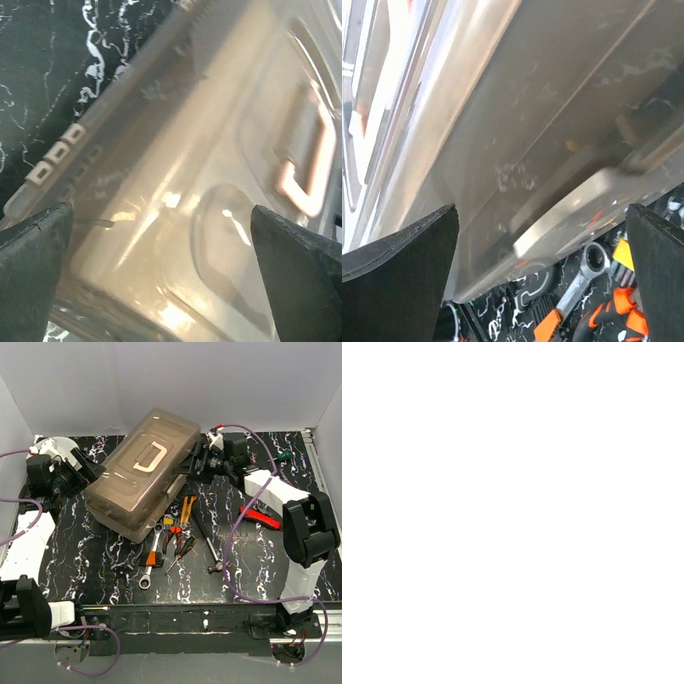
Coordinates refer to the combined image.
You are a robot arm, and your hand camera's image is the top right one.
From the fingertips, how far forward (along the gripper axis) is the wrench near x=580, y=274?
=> 58 millimetres
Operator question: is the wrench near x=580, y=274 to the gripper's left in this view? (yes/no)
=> no
